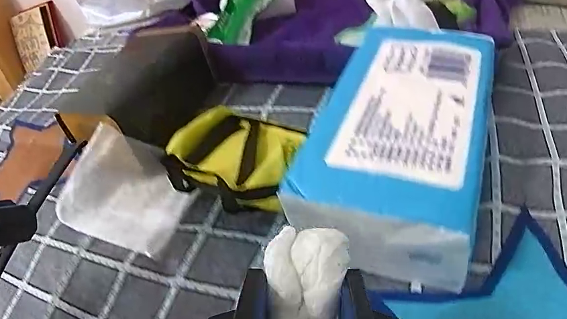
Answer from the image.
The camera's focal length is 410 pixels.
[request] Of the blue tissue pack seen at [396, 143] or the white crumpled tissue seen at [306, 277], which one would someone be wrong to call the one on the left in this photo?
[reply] the blue tissue pack
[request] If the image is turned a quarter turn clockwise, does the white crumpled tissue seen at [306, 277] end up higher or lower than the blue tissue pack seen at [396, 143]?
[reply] higher
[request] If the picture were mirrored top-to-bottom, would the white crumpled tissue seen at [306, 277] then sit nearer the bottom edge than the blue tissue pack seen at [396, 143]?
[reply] no
